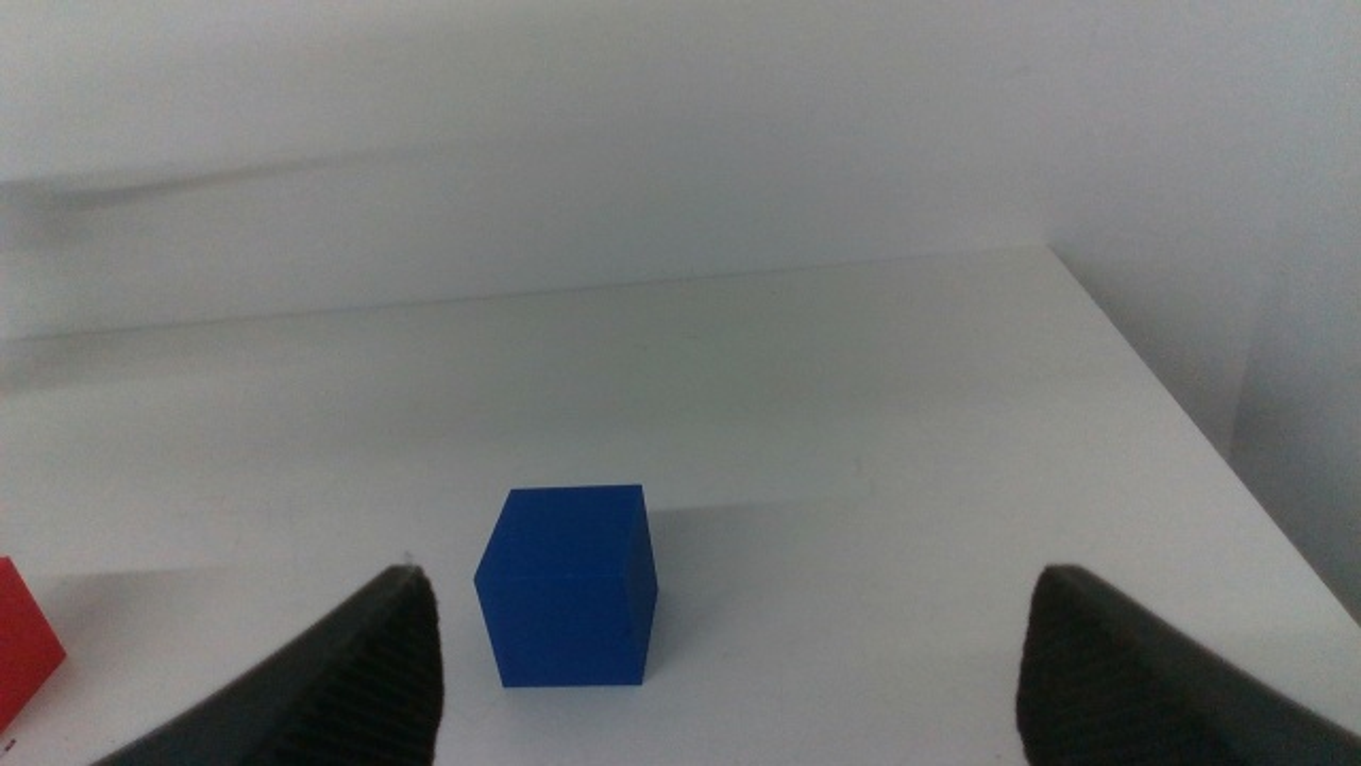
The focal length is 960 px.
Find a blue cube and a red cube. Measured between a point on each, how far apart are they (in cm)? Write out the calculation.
Blue cube: pixel (564, 581), depth ~ 30.6 cm
Red cube: pixel (30, 650), depth ~ 35.7 cm
Difference in the image plane ~ 20.6 cm
Depth difference = 35.7 - 30.6 = 5.1 cm
Total distance = sqrt(difference in the image plane**2 + depth difference**2) = sqrt(20.6**2 + 5.1**2) = 21.2 cm
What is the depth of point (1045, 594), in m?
0.11
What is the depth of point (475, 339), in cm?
59.7
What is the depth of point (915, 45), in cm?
56.5
